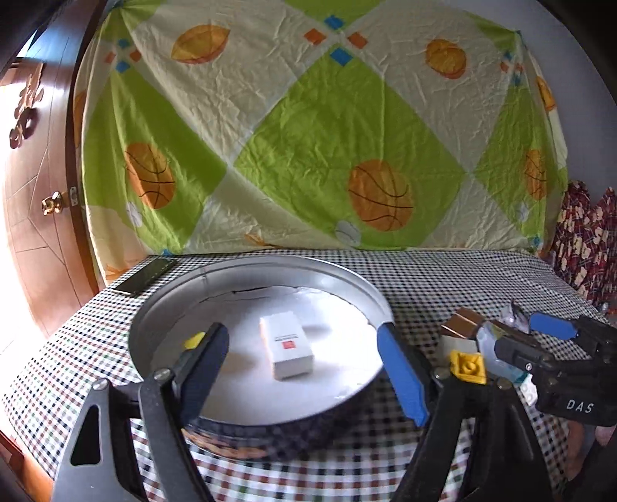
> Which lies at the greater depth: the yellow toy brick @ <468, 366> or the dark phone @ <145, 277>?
The dark phone
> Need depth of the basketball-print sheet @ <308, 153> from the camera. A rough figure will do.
About 43 centimetres
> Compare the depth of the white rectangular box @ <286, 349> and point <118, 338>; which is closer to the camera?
The white rectangular box @ <286, 349>
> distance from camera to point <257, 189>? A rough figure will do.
About 47 centimetres
